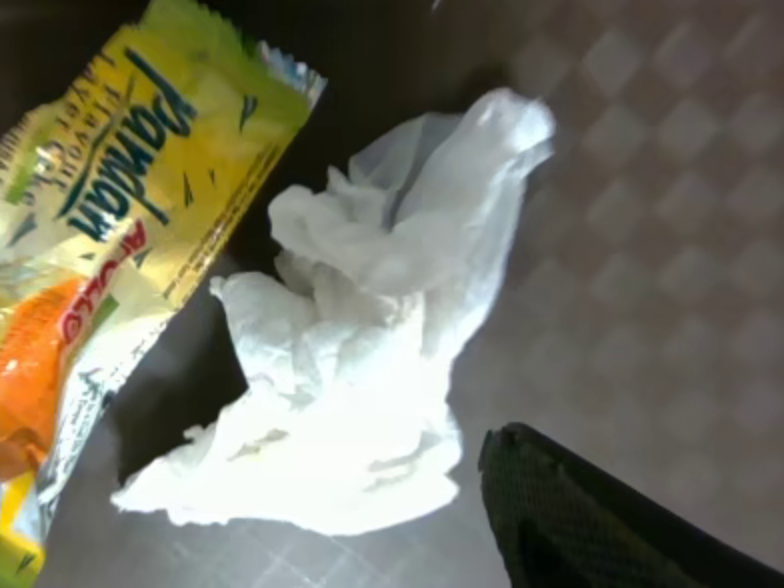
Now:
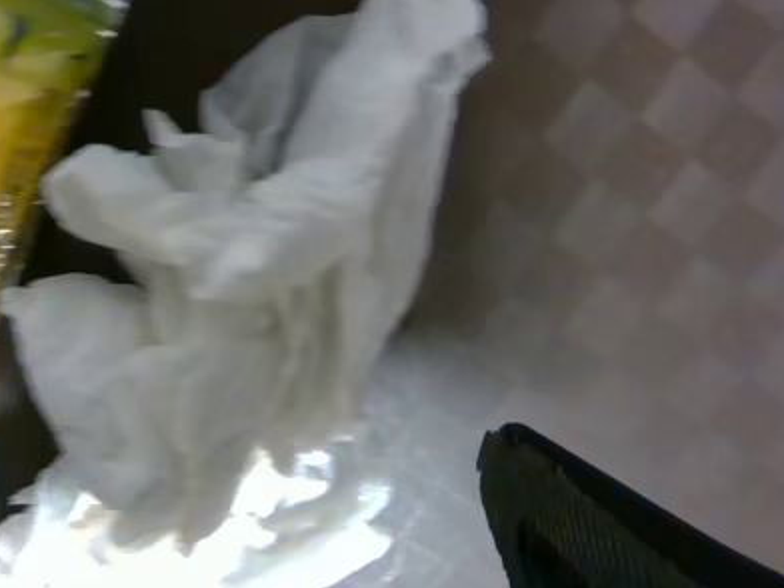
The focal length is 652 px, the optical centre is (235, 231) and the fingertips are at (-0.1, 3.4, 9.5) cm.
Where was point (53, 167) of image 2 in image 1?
[268, 197]
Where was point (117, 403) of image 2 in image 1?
[294, 359]
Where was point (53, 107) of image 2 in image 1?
[271, 158]
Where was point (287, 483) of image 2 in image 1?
[389, 441]
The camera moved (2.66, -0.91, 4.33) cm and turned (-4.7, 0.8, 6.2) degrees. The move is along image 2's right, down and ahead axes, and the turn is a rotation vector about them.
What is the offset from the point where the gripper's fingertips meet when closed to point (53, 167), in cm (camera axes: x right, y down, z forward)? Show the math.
Match in image 1: (268, 197)
Lens distortion: small
With the camera's turn undone = (268, 197) rotated by (4.7, -0.8, -6.2) degrees = (252, 140)
Disparity in x = 252 - 53 = 199 px
Pixels from centre = 252 - 235 = 17 px
Depth = (focal length * move right - pixels from centre * move ahead) / disparity = (652 * 2.66 - 17 * 4.33) / 199 = (1734.32 - 73.61) / 199 = 1660.71 / 199 = 8.3 cm
Right of the camera = (x - centre x) * depth / focal length = (53 - 235) * 8.3 / 652 = -2.3 cm
Down from the camera = (y - centre y) * depth / focal length = (167 - 231) * 8.3 / 652 = -0.8 cm
Offset = (right, down, depth) - fingertips = (-2.3, -0.8, 8.3) - (-0.1, 3.4, 9.5) = (-2.2, -4.2, -1.2) cm
Would the fingertips close on that exact spot? no
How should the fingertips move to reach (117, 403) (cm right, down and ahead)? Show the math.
Match in image 1: (294, 359)
Lens distortion: small
With the camera's turn undone = (294, 359) rotated by (4.7, -0.8, -6.2) degrees = (295, 298)
Disparity in x = 295 - 117 = 178 px
Pixels from centre = 295 - 235 = 60 px
Depth = (focal length * move right - pixels from centre * move ahead) / disparity = (652 * 2.66 - 60 * 4.33) / 178 = (1734.32 - 259.8) / 178 = 1474.52 / 178 = 8.3 cm
Right of the camera = (x - centre x) * depth / focal length = (117 - 235) * 8.3 / 652 = -1.5 cm
Down from the camera = (y - centre y) * depth / focal length = (403 - 231) * 8.3 / 652 = 2.2 cm
Offset = (right, down, depth) - fingertips = (-1.5, 2.2, 8.3) - (-0.1, 3.4, 9.5) = (-1.4, -1.2, -1.2) cm
Would the fingertips close on that exact spot? maybe
